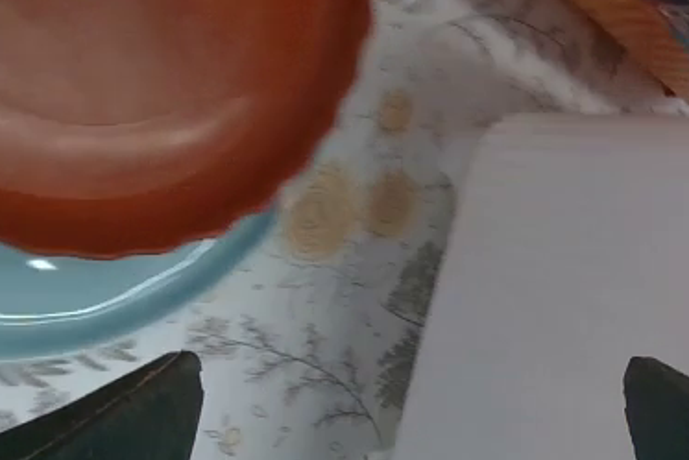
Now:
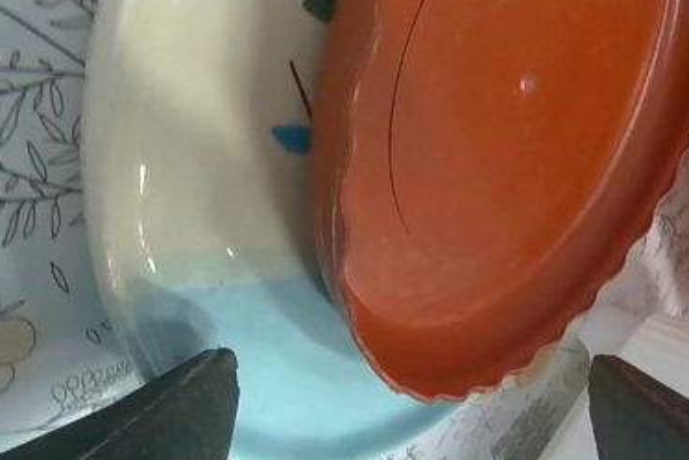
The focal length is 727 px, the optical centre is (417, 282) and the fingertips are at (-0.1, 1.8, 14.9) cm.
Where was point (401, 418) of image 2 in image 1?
[168, 288]
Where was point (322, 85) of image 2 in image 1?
out of view
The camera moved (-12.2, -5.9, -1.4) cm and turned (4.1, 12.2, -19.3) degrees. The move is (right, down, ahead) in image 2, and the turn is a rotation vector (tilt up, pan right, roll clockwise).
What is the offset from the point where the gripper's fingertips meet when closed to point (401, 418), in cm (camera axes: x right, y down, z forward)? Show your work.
Match in image 1: (168, 288)
Lens distortion: small
Corrected for the turn = (168, 288) rotated by (-4.1, -12.2, 19.3) degrees = (-14, 224)
Shift in x = -14 - 401 = -415 px
Pixels from centre = -14 - 417 = -431 px
Depth = (focal length * move right - pixels from centre * move ahead) / shift = (727 * (-12.2) - (-431) * (-1.4)) / (-415) = (-8869.4 - 603.4) / (-415) = -9472.8 / (-415) = 22.8 cm
Right of the camera = (x - centre x) * depth / focal length = (401 - 417) * 22.8 / 727 = -0.5 cm
Down from the camera = (y - centre y) * depth / focal length = (418 - 282) * 22.8 / 727 = 4.3 cm
Offset = (right, down, depth) - fingertips = (-0.5, 4.3, 22.8) - (-0.1, 1.8, 14.9) = (-0.4, 2.5, 7.9) cm
Would closing now pinch that exact spot? no
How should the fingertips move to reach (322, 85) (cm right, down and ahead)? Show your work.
Match in image 1: out of view, so can't triangulate
Depth: about 13.0 cm
Right of the camera = (x - centre x) * depth / focal length = (322 - 417) * 13.0 / 727 = -1.7 cm
Down from the camera = (y - centre y) * depth / focal length = (85 - 282) * 13.0 / 727 = -3.5 cm
Offset = (right, down, depth) - fingertips = (-1.7, -3.5, 13.0) - (-0.1, 1.8, 14.9) = (-1.6, -5.3, -1.9) cm
Would closing now pinch that exact spot? no
